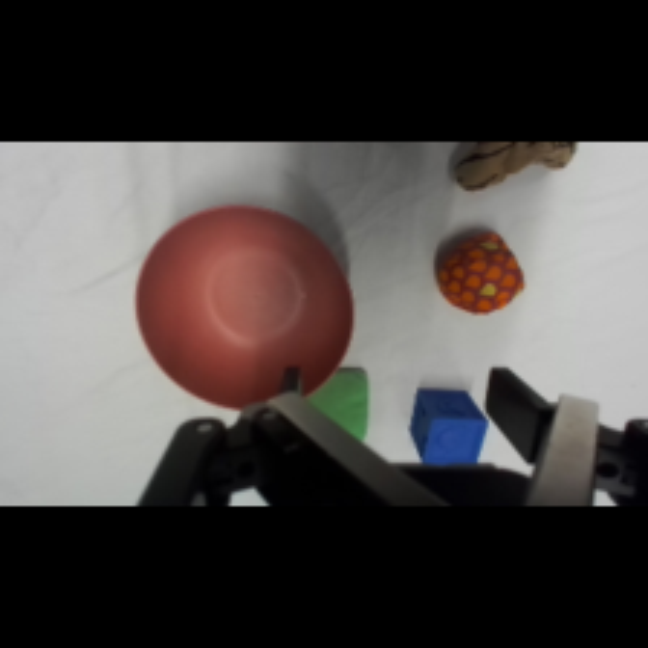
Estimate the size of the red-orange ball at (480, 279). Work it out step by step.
Actual size ≈ 6.7 cm
Edges: (463, 237), (492, 309)
Apparent size = sqrt((492 - 463)^2 + (309 - 237)^2) = 78 px
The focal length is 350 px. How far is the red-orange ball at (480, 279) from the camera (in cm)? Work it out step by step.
Distance = focal length * actual size / apparent size = 350 * 6.7 / 78 = 30.1 cm
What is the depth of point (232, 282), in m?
0.33
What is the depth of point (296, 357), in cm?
34.0
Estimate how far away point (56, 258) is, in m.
0.32
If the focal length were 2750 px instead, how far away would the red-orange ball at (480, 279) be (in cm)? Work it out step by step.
Distance = focal length * actual size / apparent size = 2750 * 6.7 / 78 = 236.2 cm
